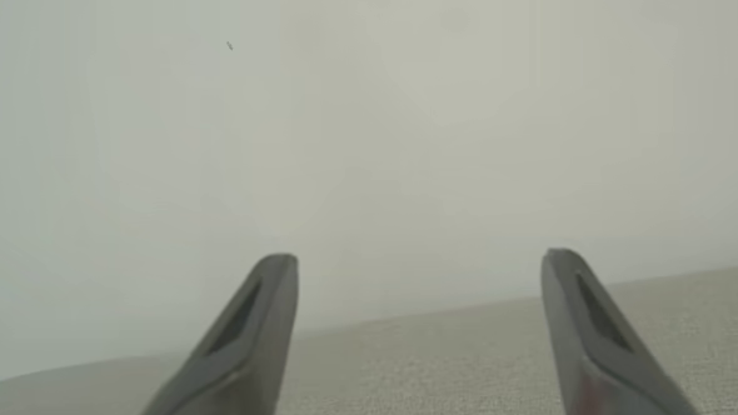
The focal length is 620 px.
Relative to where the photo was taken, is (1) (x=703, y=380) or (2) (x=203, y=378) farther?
(1) (x=703, y=380)

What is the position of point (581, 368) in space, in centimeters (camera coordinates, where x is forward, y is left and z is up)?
(8.2, -3.0, -2.3)

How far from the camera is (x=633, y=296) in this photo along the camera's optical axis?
0.41m

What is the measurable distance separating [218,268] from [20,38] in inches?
12.95

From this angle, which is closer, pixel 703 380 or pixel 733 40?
pixel 703 380

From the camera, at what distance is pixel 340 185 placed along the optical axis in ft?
2.16

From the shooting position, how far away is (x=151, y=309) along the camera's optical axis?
794 millimetres

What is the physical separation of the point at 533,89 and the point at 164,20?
1.250 ft

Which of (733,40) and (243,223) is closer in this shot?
(733,40)

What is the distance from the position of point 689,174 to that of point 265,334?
1.798ft

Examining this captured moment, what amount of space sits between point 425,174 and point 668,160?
233 millimetres

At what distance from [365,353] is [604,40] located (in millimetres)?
341

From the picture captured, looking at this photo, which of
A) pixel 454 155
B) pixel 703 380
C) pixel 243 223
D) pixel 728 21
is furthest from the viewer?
pixel 243 223

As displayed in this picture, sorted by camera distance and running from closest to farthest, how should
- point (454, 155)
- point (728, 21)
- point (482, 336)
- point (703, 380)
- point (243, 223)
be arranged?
1. point (703, 380)
2. point (482, 336)
3. point (728, 21)
4. point (454, 155)
5. point (243, 223)

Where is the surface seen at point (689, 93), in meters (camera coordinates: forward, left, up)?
(0.522, -0.284, 0.103)

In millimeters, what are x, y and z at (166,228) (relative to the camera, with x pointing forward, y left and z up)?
(747, 233, -25)

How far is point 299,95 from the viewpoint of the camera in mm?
644

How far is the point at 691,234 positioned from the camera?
21.85 inches

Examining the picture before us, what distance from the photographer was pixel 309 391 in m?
0.42

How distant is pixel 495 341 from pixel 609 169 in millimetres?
246

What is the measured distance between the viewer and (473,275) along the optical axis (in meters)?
0.64

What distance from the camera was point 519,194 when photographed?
0.60m

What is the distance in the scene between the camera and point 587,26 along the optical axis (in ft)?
1.75
